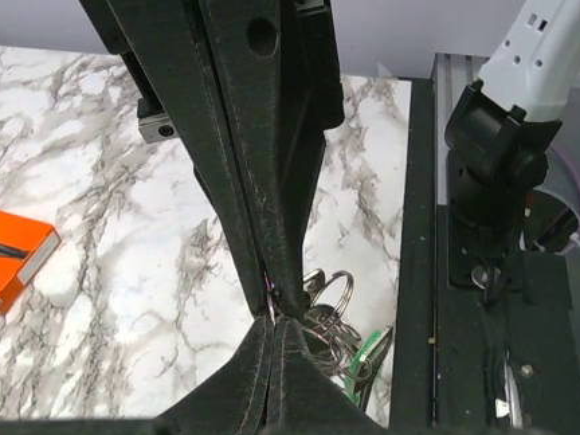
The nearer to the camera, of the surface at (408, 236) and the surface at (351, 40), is the surface at (408, 236).
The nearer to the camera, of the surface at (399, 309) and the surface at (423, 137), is the surface at (399, 309).
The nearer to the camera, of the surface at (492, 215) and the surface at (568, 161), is the surface at (492, 215).
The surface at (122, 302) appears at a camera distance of 496 mm.
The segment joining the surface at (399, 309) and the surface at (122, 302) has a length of 262 mm.
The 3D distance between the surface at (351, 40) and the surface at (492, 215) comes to 375 mm.
